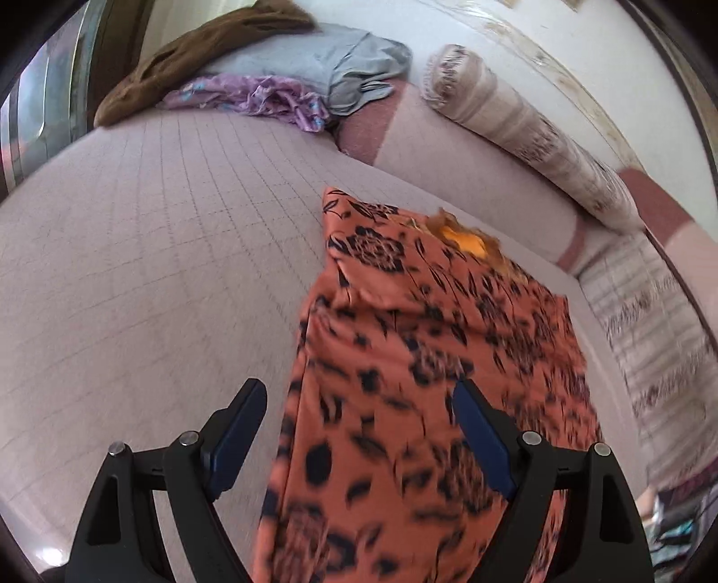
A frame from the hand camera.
Seen from the camera, the spot at pixel (393, 97) lies at a depth of 490 mm.
Seen from the camera, the spot at pixel (240, 524) lies at a depth of 117 mm.
Seen from the camera, the spot at pixel (299, 180) lies at a depth of 383 mm.
Seen from the camera, the spot at pixel (146, 334) lies at a depth of 163 mm.
Seen from the camera, the spot at pixel (541, 447) lies at a depth of 61 mm.
Seen from the camera, the spot at pixel (369, 424) lies at a depth of 184 mm.
